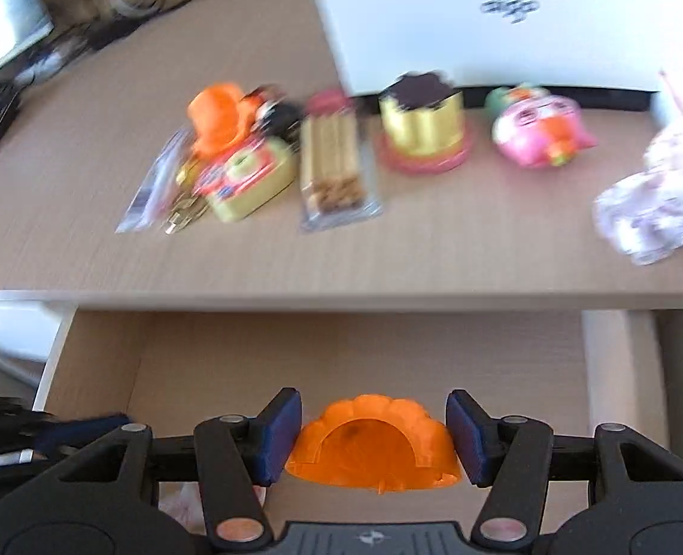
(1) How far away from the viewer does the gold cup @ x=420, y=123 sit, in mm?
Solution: 243mm
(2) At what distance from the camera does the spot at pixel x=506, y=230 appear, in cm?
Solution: 23.4cm
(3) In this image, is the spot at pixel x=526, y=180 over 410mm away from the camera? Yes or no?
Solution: no
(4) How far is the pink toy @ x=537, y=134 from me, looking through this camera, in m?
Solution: 0.225m
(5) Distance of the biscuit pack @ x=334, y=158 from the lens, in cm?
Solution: 27.2cm
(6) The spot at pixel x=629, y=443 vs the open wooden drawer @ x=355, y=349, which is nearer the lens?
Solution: the spot at pixel x=629, y=443
